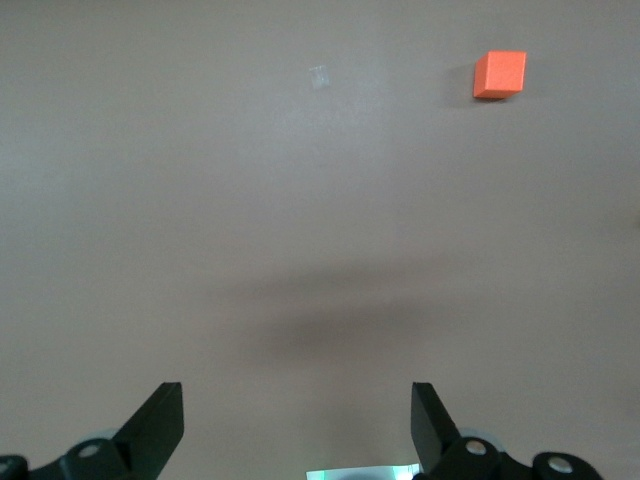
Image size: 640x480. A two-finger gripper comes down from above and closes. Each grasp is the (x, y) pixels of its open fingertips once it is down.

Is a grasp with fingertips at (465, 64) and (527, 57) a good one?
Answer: Yes

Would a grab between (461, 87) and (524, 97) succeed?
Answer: Yes

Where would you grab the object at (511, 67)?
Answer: [[492, 105], [498, 48]]

